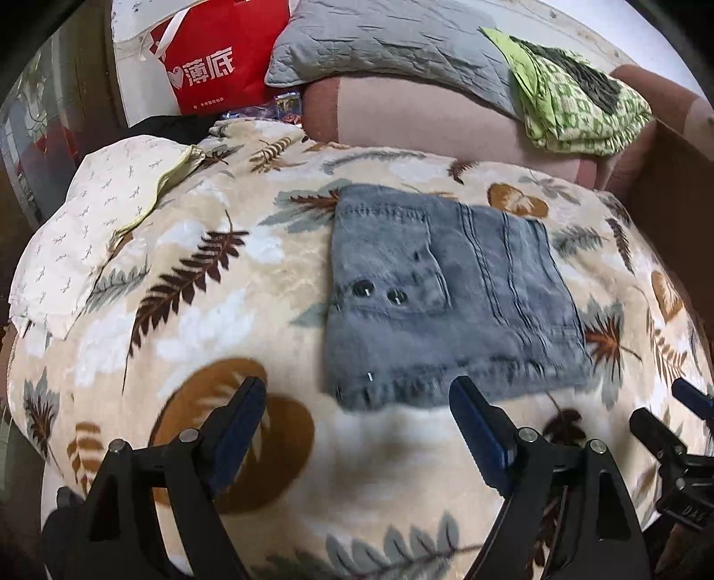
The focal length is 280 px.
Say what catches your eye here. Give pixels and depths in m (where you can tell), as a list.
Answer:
- grey quilted pillow (383, 45)
- grey denim pants (451, 294)
- leaf-print blanket (222, 277): 0.254 m
- cream cloth (103, 214)
- green patterned cloth (575, 103)
- red bag (219, 58)

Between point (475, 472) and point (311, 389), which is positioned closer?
point (475, 472)

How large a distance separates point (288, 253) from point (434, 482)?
9.62 inches

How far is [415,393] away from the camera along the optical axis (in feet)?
0.549

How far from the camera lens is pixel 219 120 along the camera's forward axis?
52.1 centimetres

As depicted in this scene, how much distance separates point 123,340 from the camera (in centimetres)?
19.0

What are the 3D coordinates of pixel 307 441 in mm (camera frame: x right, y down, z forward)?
(-31, 87, 161)

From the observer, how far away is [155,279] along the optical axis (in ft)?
0.695

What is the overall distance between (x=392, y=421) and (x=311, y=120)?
25.40 inches

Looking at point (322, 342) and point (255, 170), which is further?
point (255, 170)

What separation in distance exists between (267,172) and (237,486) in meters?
0.448

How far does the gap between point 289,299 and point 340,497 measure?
16.5 centimetres

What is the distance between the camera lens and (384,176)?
1.309 ft

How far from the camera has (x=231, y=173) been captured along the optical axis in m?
0.358

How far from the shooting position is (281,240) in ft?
0.942

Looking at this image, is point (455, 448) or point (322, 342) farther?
point (322, 342)

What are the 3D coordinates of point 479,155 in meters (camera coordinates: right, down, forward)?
(0.287, -0.349, 0.521)

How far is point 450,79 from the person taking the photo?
0.417m
